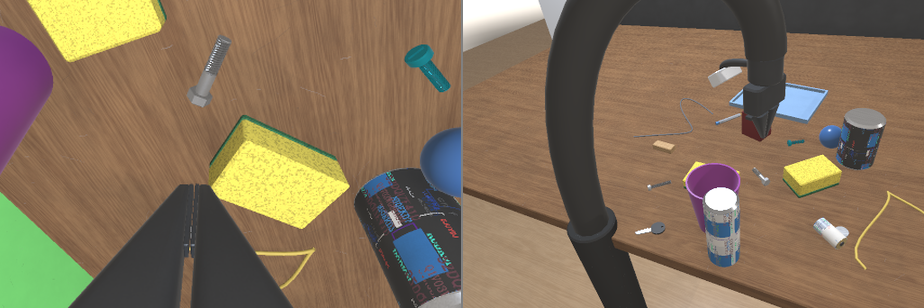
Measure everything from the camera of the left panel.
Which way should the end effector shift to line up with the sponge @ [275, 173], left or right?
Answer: I'm going with right.
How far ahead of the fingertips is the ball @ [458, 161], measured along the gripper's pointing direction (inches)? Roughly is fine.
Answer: The ball @ [458, 161]: 3 in.
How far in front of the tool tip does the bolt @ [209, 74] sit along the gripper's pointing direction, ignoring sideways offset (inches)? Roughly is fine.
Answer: Close to 4 in.
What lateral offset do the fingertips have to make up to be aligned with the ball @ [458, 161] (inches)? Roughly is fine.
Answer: 7 in right or so.
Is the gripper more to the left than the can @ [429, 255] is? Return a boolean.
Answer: true
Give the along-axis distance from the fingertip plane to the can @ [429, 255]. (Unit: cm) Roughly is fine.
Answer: Estimated 3 cm.
